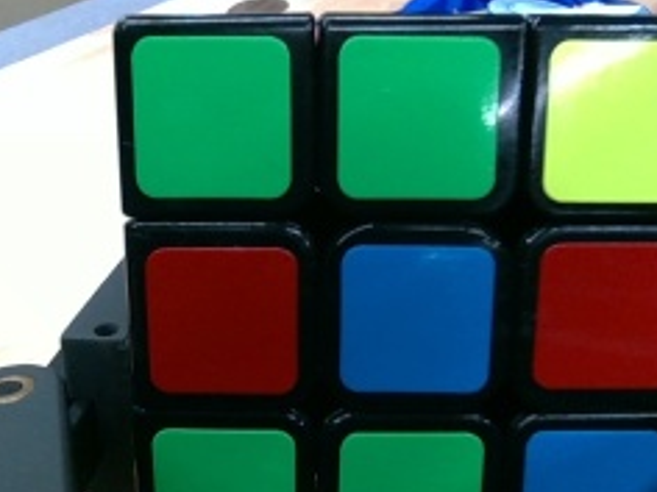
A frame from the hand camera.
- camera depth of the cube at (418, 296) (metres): 0.07
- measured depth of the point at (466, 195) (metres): 0.07
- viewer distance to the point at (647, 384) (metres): 0.07
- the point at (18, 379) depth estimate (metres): 0.07
